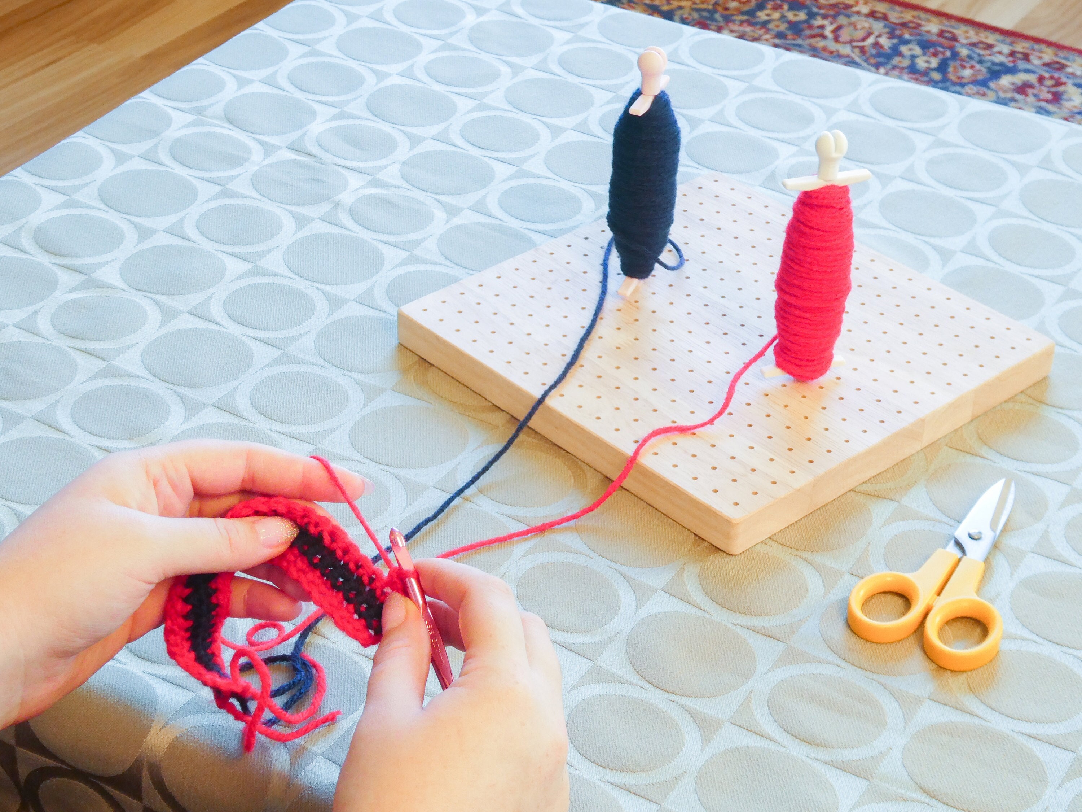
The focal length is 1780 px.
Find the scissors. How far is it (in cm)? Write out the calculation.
Pixel: (944, 588)
Opposite edges: (894, 642), (1013, 482)
Span in pixels = sqrt((1013 - 894)^2 + (642 - 482)^2) = 199 px
True span ≈ 10.7 cm
Distance = focal length * true span / span in pixels = 1780 * 10.7 / 199 = 95.7 cm
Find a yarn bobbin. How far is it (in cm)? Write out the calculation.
Pixel: (821, 282)
Opposite edges: (800, 379), (834, 130)
Span in pixels = sqrt((834 - 800)^2 + (379 - 130)^2) = 251 px
True span ≈ 14.7 cm
Distance = focal length * true span / span in pixels = 1780 * 14.7 / 251 = 104.2 cm
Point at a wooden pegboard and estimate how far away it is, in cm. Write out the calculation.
Pixel: (707, 343)
Opposite edges: (398, 332), (1042, 376)
Span in pixels = sqrt((1042 - 398)^2 + (376 - 332)^2) = 646 px
True span ≈ 39.8 cm
Distance = focal length * true span / span in pixels = 1780 * 39.8 / 646 = 109.7 cm
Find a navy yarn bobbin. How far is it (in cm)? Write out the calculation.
Pixel: (643, 183)
Opposite edges: (636, 278), (660, 92)
Span in pixels = sqrt((660 - 636)^2 + (278 - 92)^2) = 188 px
True span ≈ 11.7 cm
Distance = focal length * true span / span in pixels = 1780 * 11.7 / 188 = 110.8 cm
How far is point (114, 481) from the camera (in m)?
0.877
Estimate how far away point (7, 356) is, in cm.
112.0
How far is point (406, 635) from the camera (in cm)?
85.6
